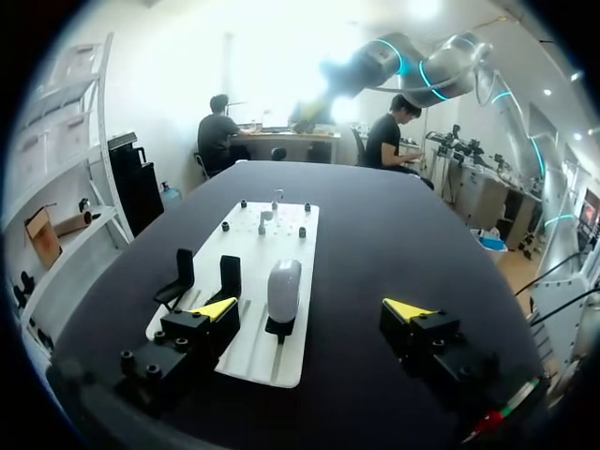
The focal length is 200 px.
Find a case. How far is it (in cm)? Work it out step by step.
Position in the image: (284, 291)
Opposite edges: (267, 300), (298, 302)
Span in the image = √((298 - 267)² + (302 - 300)²) = 31 px
Physical span ≈ 2.3 cm
Distance = focal length × physical span / span in the image = 200 × 2.3 / 31 = 14.8 cm
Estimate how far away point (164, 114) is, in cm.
140.0
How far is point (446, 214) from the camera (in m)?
0.382
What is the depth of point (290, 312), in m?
0.138
